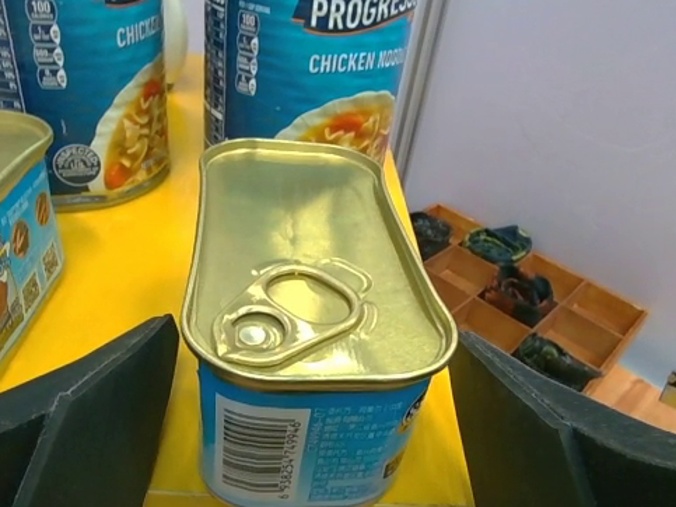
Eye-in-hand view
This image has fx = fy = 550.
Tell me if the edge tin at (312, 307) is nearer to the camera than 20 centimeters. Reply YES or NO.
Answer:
YES
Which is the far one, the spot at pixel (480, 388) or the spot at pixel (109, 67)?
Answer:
the spot at pixel (109, 67)
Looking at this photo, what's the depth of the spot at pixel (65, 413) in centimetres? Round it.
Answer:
8 centimeters
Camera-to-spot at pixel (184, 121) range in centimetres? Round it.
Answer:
30 centimeters
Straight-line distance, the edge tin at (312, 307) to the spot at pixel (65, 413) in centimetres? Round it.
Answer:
5 centimeters
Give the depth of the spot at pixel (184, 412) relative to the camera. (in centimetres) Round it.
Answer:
14 centimeters
